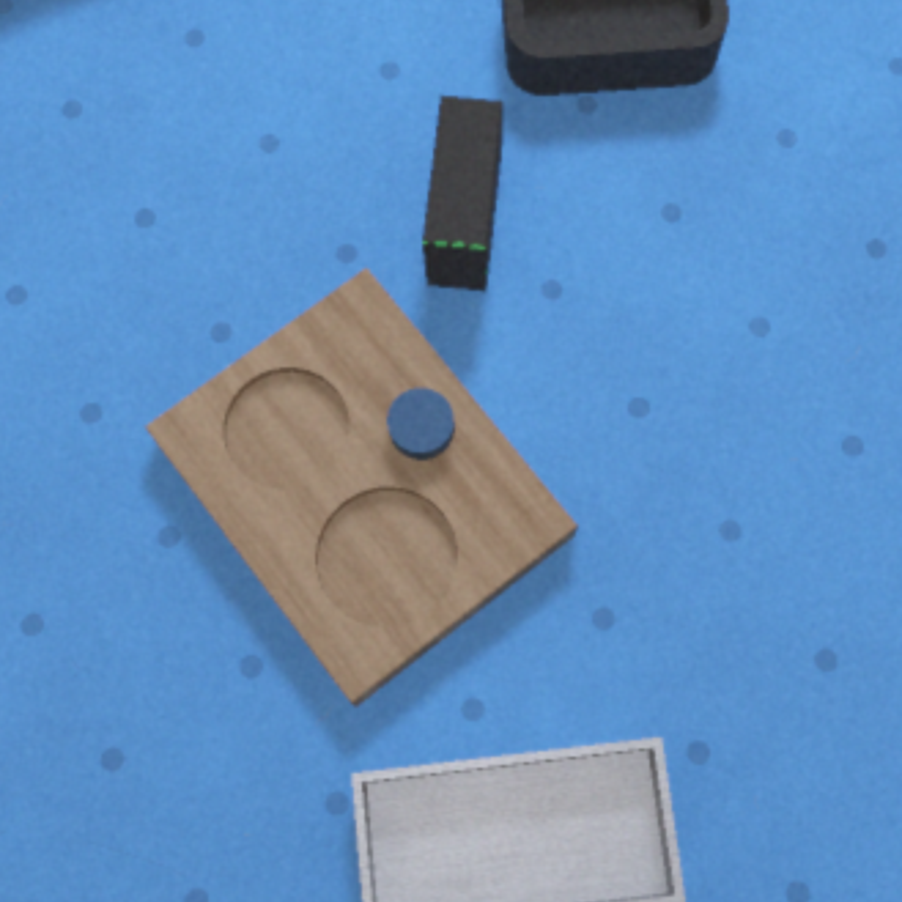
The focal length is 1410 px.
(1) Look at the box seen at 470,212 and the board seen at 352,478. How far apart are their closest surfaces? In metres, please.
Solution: 0.014 m.
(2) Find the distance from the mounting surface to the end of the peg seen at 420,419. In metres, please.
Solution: 0.010 m.
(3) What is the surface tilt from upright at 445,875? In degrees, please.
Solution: 90°.
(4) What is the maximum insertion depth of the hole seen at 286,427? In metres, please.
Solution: 0.005 m.
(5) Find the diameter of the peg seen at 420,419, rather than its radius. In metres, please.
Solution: 0.020 m.
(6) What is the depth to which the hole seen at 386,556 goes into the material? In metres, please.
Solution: 0.005 m.
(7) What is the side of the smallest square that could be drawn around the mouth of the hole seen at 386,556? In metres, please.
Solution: 0.043 m.
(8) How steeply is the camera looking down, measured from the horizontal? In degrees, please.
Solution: 75°.
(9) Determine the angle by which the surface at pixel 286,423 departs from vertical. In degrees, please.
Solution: 90°.
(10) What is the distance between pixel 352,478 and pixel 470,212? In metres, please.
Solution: 0.088 m.
